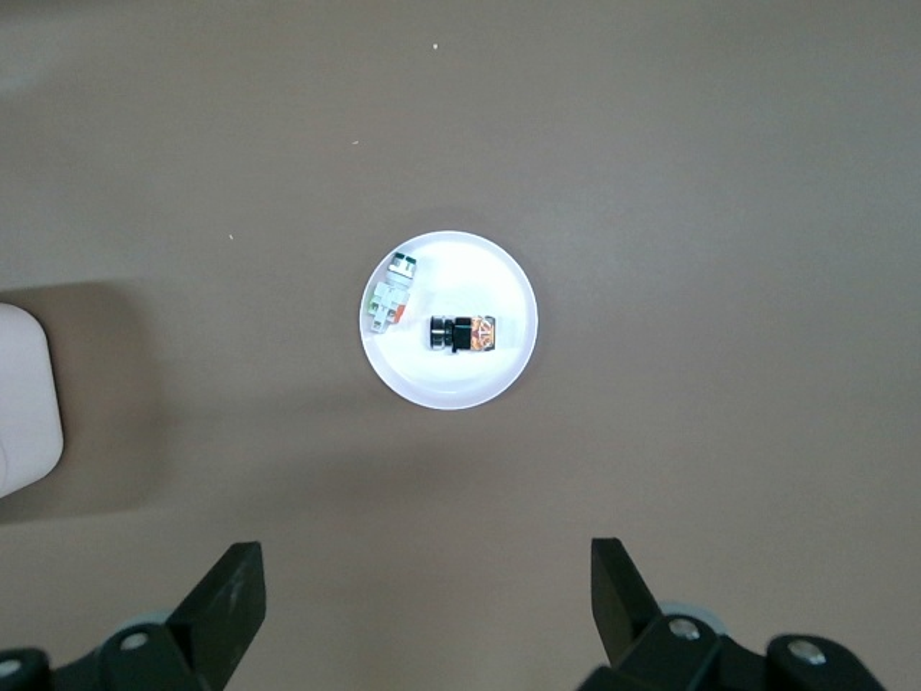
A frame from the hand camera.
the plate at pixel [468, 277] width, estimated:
18.4cm.
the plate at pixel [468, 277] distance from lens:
58.6cm.
